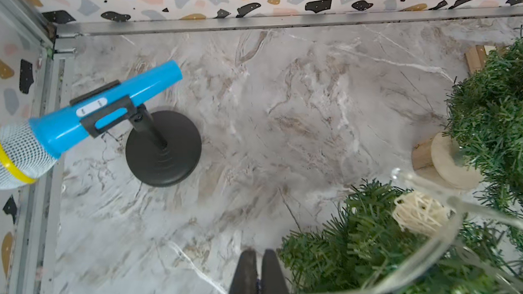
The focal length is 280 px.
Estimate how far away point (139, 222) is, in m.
0.407
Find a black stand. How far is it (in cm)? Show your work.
Location: (163, 143)
Edges: (126, 143), (200, 151)
Apparent span = √((200 - 126)² + (151 - 143)²) = 74 px
Actual span ≈ 11.3 cm
Distance = focal length × actual span / apparent span = 280 × 11.3 / 74 = 42.8 cm
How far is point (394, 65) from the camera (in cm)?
56.1
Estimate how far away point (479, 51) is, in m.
0.562
